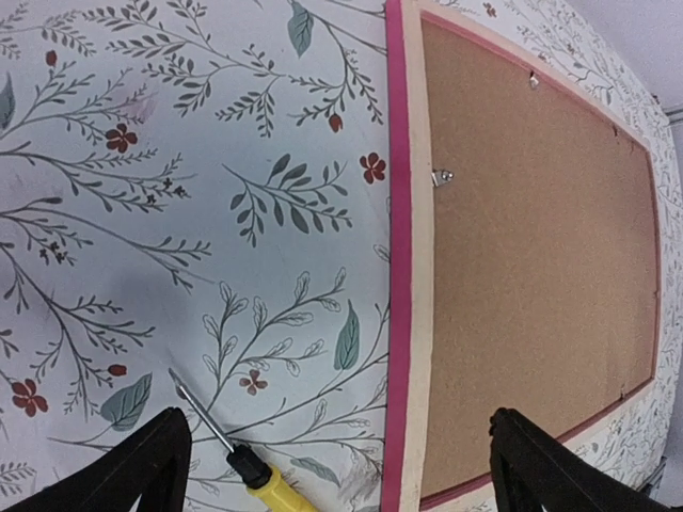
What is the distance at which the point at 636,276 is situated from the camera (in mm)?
309

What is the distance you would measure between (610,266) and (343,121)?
285 mm

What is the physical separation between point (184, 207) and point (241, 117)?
2.02 inches

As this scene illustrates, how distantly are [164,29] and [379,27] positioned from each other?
0.129 m

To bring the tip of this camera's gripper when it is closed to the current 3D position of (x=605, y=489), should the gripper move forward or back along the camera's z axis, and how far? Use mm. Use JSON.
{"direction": "back", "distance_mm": 46}

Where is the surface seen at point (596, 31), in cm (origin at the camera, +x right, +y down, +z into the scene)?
(37.2, -31.7, 36.7)

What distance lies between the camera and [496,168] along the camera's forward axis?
21.4 centimetres

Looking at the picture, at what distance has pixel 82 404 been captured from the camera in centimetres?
12.4

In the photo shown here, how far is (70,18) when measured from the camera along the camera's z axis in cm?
12.6

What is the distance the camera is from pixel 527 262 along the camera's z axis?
0.723 feet

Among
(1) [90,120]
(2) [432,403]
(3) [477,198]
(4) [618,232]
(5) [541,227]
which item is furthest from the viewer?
(4) [618,232]

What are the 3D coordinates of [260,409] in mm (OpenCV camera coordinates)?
(-36, 74, 158)

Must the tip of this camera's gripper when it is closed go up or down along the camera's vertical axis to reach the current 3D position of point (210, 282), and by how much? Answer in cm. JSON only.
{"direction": "up", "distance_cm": 3.8}

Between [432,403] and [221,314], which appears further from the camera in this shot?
[432,403]

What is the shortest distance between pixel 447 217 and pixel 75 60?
0.213 m

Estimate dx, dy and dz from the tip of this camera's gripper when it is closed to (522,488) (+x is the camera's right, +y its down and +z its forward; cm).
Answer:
(4.9, 1.2, -1.8)

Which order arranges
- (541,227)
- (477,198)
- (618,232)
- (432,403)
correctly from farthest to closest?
(618,232)
(541,227)
(477,198)
(432,403)

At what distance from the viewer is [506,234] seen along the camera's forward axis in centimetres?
21.3

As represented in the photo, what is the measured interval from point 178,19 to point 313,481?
25.2cm

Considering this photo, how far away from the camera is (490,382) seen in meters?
0.201

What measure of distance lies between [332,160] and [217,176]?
0.059 meters

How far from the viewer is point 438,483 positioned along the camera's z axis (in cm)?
18.2

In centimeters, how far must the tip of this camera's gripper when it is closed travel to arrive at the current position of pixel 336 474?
10.2

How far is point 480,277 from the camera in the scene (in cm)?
20.1

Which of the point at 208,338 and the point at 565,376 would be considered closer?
the point at 208,338

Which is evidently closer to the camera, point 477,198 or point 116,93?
point 116,93

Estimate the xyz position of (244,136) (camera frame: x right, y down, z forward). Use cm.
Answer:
(-4.4, -5.5, 16.3)
